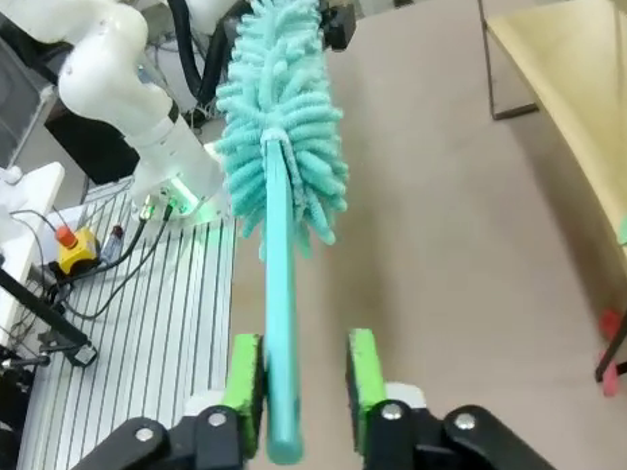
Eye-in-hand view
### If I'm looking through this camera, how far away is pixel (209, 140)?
234.2 centimetres or so.

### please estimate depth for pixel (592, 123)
About 39.6 centimetres.

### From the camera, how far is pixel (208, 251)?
I'd estimate 88.0 centimetres.

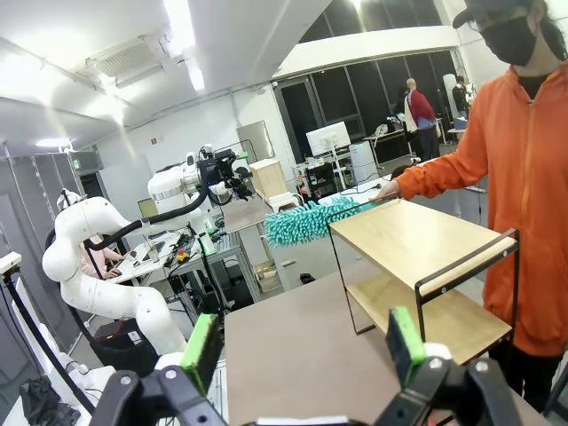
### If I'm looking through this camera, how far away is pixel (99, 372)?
103.5 centimetres or so.

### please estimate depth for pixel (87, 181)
About 514.1 centimetres.

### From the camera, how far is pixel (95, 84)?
I'd estimate 295.5 centimetres.

